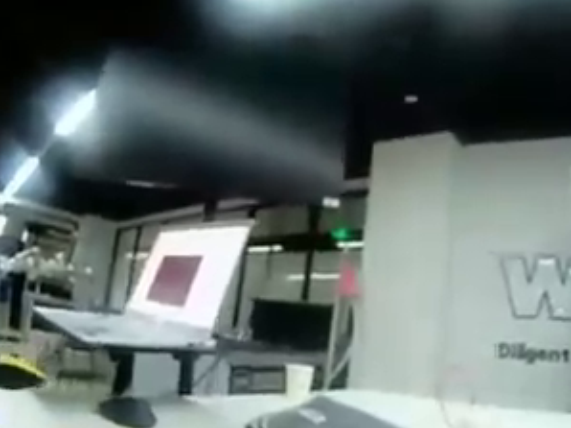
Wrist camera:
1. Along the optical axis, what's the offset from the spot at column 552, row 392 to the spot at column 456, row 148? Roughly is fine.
About 0.9 metres
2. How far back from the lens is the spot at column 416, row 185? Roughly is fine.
About 3.0 metres
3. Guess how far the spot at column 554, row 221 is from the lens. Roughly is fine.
About 2.4 metres
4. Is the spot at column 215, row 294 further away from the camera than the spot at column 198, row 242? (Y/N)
N
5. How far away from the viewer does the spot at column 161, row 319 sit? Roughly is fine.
About 0.8 metres
